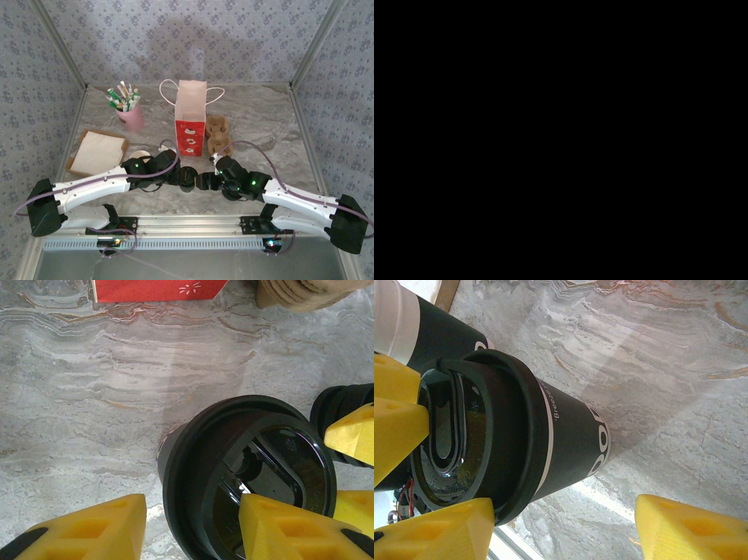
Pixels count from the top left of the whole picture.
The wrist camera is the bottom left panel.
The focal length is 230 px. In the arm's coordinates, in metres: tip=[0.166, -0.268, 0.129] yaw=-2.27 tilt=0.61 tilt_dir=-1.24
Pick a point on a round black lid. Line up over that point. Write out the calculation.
Round black lid: at (251, 478)
Going straight down, the gripper lands at: (193, 506)
Gap right in the picture ~ 0.025 m
Gap up in the picture ~ 0.011 m
Picture right, in the arm's axes = (cos(yaw), sin(yaw)) = (cos(-2.27), sin(-2.27)) = (-0.644, -0.765)
Picture up, in the arm's axes = (-sin(yaw), cos(yaw)) = (0.765, -0.644)
Move = gap right * picture right + gap up * picture up = 0.025 * (-0.644, -0.765) + 0.011 * (0.765, -0.644) = (-0.008, -0.026) m
Goal = tip + move = (0.166, -0.268) + (-0.008, -0.026) = (0.158, -0.294) m
Distance to move = sqrt((-0.008)**2 + (-0.026)**2) = 0.027 m
Lined up before the move (within 0.02 m)? 0.027 >= 0.02, so no
